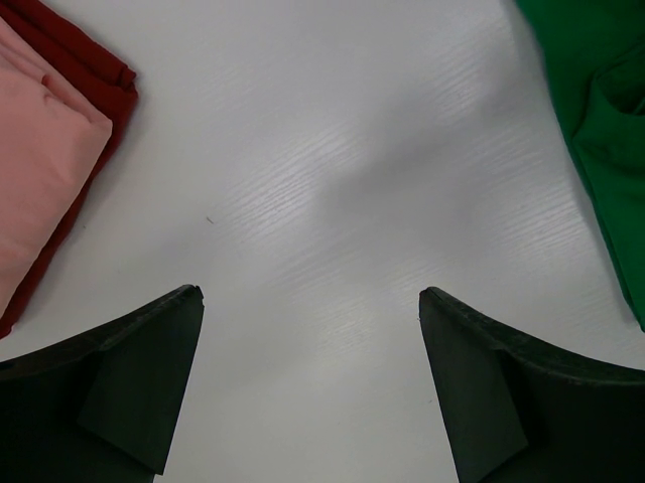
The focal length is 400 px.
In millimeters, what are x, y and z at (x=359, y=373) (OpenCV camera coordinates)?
(28, 104, 322)

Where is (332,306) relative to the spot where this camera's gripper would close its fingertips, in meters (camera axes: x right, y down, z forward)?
(0.011, 0.030, 0.161)

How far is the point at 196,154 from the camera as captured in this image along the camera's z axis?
0.294 m

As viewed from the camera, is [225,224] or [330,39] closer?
[330,39]

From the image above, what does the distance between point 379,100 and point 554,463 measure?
24.7cm

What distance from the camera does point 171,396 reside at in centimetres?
12.1

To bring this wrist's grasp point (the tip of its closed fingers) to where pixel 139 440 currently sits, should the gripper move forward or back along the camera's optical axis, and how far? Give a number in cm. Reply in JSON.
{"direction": "back", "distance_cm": 4.9}

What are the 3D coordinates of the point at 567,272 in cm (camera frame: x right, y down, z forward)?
(17.6, 1.8, 28.4)

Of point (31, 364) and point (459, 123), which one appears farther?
point (459, 123)

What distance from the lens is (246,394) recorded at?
1.112 feet

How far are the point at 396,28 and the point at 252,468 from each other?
1.239ft

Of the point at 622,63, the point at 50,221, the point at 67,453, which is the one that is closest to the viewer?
the point at 67,453

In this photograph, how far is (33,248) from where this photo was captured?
279 mm

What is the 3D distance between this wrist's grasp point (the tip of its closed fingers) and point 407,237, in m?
0.158

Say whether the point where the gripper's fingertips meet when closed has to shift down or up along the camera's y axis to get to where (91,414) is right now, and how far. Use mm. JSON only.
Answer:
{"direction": "down", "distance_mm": 18}

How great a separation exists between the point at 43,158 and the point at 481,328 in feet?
0.928

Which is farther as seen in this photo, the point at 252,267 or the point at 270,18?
the point at 252,267

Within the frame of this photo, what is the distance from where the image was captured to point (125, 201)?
309 millimetres

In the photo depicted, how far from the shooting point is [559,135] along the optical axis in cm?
26.3

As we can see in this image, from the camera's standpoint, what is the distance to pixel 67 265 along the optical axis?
32.9cm

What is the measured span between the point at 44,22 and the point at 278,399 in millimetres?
330

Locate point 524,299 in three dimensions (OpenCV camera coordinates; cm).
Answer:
(14.9, 3.9, 29.3)

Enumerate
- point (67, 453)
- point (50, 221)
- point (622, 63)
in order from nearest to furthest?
point (67, 453) → point (622, 63) → point (50, 221)

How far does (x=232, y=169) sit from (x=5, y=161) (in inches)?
5.66

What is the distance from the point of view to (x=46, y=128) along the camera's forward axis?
0.247m

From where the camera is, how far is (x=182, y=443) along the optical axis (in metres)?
0.359

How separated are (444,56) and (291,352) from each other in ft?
0.811
